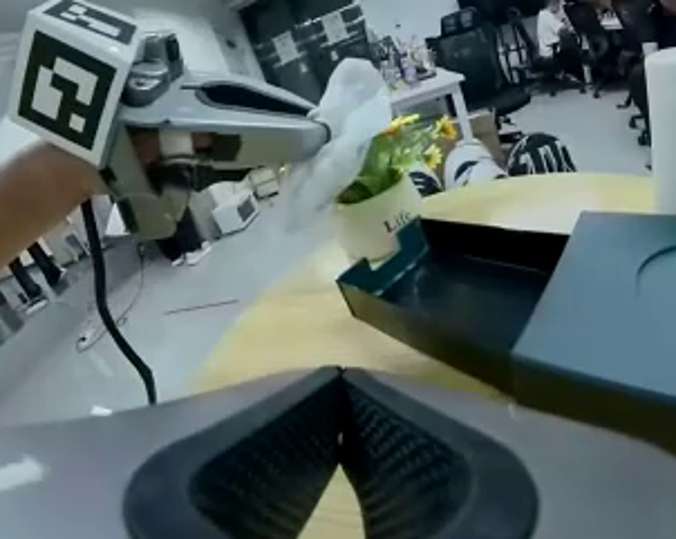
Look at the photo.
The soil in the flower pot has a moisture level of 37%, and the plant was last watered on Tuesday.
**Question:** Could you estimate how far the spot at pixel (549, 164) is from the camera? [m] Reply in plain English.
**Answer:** About 1.37 metres from the camera.

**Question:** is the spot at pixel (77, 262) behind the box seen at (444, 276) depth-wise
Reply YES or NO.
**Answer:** YES

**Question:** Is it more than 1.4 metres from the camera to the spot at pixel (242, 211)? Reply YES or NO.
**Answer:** YES

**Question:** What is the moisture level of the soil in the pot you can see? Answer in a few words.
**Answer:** 37% moisture

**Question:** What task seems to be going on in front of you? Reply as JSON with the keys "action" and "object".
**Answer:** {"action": "holding and moving with the other gripper", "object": "crumpled whitish tissue or plastic"}

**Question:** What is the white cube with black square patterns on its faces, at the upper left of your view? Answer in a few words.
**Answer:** A fiducial marker cube

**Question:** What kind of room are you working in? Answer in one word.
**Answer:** Office

